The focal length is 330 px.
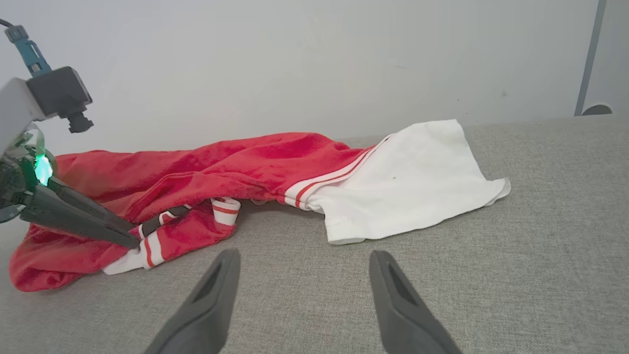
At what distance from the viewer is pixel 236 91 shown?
633 mm

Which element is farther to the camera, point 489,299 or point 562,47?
point 562,47

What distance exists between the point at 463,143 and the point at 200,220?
22.3 cm

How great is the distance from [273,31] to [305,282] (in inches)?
18.41

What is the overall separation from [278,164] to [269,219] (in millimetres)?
49

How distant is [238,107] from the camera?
648mm

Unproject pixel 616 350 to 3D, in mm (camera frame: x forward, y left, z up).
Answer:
(139, -138, -78)

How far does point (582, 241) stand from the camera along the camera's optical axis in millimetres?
193

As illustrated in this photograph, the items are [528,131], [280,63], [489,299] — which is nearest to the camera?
[489,299]

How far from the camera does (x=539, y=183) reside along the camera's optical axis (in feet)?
0.81

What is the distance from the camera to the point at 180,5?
0.58m

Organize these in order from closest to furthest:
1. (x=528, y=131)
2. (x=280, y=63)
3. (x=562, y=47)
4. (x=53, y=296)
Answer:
(x=53, y=296)
(x=528, y=131)
(x=562, y=47)
(x=280, y=63)

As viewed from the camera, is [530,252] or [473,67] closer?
[530,252]

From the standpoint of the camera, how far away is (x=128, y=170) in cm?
31.5

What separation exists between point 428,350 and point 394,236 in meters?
0.16

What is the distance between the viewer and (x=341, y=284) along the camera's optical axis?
7.99 inches

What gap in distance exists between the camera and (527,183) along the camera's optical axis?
0.25 metres

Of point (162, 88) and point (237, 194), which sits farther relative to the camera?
point (162, 88)

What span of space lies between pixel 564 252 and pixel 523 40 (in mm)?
402

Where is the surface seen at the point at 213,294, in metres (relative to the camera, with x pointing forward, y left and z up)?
(0.082, 0.027, -0.031)

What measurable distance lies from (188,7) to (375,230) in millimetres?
531

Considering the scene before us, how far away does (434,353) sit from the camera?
0.222 feet

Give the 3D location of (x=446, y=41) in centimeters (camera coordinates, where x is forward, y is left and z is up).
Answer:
(51.2, -19.0, 19.3)
